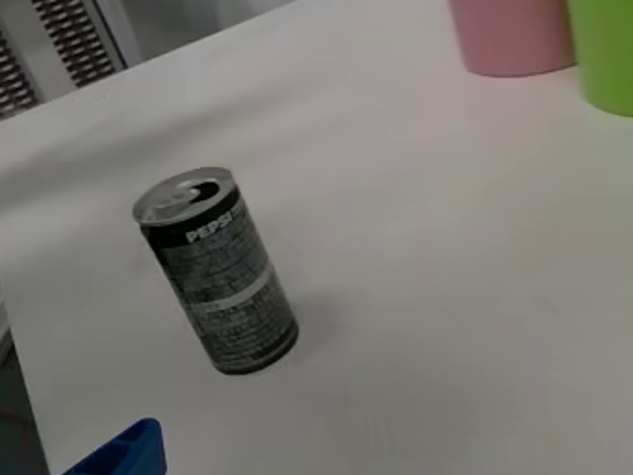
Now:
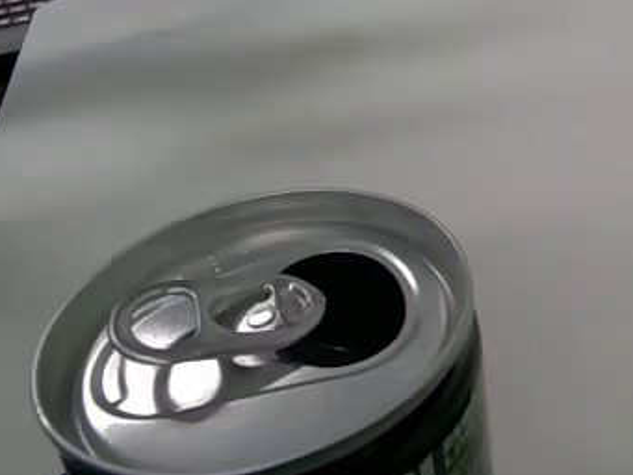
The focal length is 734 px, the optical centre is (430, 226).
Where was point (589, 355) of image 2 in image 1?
[331, 238]
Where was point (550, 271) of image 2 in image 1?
[316, 212]
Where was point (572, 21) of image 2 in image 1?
[336, 81]
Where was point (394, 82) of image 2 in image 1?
[232, 141]
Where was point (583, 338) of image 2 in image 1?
[329, 233]
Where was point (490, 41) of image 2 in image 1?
[288, 104]
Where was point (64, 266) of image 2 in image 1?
[69, 273]
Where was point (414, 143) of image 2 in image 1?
[247, 172]
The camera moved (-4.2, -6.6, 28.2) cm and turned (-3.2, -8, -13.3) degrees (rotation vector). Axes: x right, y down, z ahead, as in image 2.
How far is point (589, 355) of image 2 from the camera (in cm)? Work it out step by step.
Same point in image 1: (331, 238)
Lens distortion: small
Without the rotation = (331, 238) rotated by (3.2, 8, 13.3) degrees = (438, 186)
Disparity in y = 186 - 355 = -169 px
Pixels from centre = 186 - 226 = -40 px
Depth = (focal length × move down - pixels from centre × move ahead) / disparity = (734 × (-6.6) - (-40) × 28.2) / (-169) = (-4844.4 - (-1128)) / (-169) = -3716.4 / (-169) = 22.0 cm
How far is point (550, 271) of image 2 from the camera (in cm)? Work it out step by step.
Same point in image 1: (316, 212)
Lens distortion: small
Without the rotation = (316, 212) rotated by (3.2, 8, 13.3) degrees = (429, 158)
Disparity in x = 429 - 550 = -121 px
Pixels from centre = 429 - 430 = -1 px
Depth = (focal length × move right - pixels from centre × move ahead) / disparity = (734 × (-4.2) - (-1) × 28.2) / (-121) = (-3082.8 - (-28.2)) / (-121) = -3054.6 / (-121) = 25.2 cm
